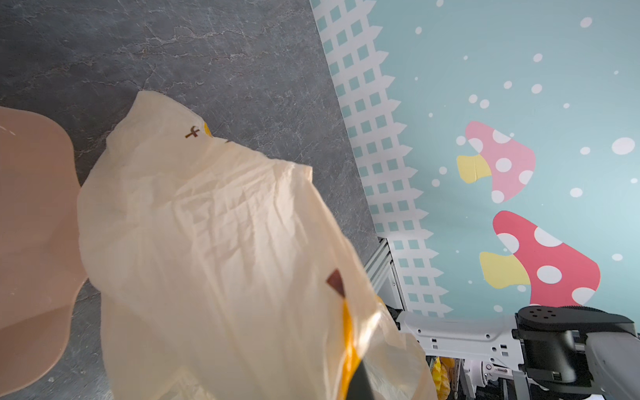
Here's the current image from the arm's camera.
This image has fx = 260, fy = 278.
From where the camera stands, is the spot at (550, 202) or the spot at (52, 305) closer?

the spot at (52, 305)

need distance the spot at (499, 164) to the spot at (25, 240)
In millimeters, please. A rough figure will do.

~784 millimetres

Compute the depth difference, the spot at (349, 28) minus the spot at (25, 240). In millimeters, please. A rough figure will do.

~463 millimetres

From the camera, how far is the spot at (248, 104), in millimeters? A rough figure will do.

~486 millimetres

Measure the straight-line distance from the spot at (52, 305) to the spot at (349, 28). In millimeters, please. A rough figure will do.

~764 millimetres

